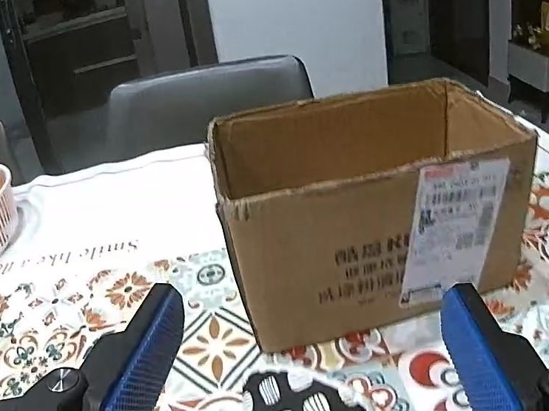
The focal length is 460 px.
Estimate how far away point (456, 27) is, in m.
3.19
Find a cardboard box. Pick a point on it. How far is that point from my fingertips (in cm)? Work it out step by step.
Where the fingertips would meet: pixel (311, 291), depth ≈ 13.1 cm
Cardboard box: pixel (331, 245), depth ≈ 30.2 cm
Ahead = object depth - fingertip depth = 30.2 - 13.1 = 17.1 cm
Right of the fingertips ≈ 1.4 cm
Down from the fingertips ≈ 1.4 cm
Distance = √(ahead² + right² + down²) = √(17.1² + 1.4² + 1.4²) = 17.2 cm
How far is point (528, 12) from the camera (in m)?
2.40
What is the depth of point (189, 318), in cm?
39.6
